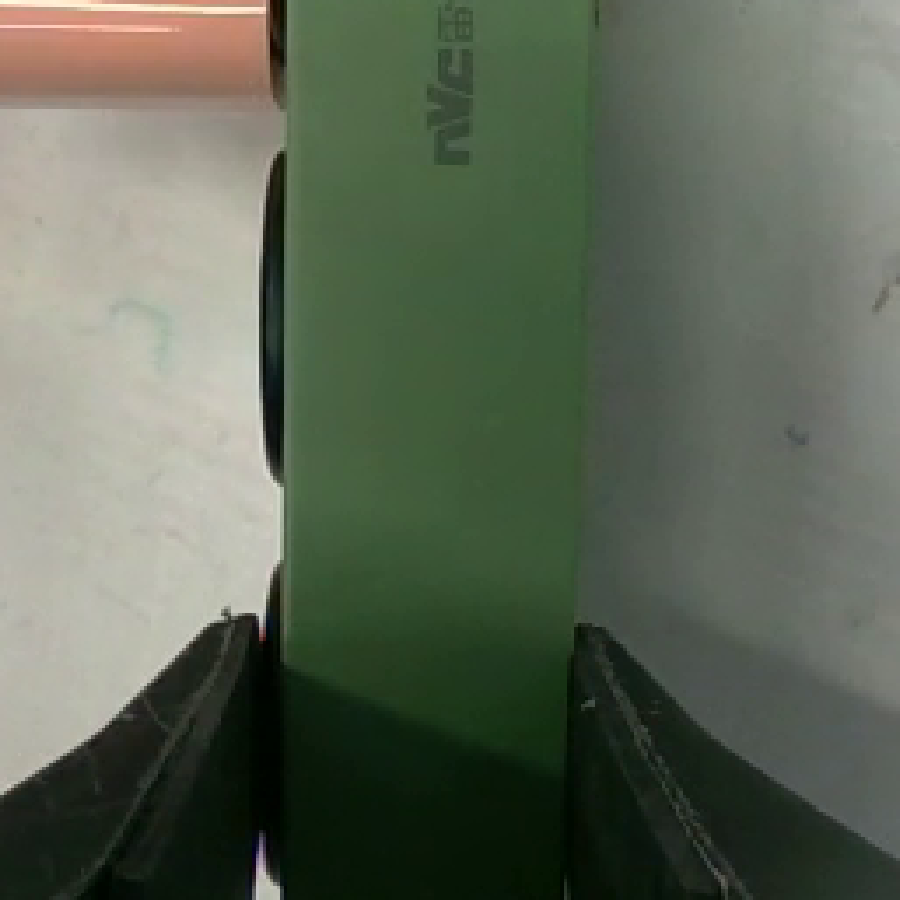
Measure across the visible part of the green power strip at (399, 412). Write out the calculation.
Real span ≈ 2.8 cm
Edge pixels: (284, 409), (582, 418)
Span in pixels = sqrt((582 - 284)^2 + (418 - 409)^2) = 298 px
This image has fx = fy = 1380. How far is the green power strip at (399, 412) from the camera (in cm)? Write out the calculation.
Distance from the camera = focal length * real span / span in pixels = 1380 * 2.8 / 298 = 13.0 cm
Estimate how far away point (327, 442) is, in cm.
12.8
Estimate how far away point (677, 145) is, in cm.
16.1
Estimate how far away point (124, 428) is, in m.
0.207
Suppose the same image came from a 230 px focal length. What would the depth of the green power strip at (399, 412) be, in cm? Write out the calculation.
Distance from the camera = focal length * real span / span in pixels = 230 * 2.8 / 298 = 2.2 cm
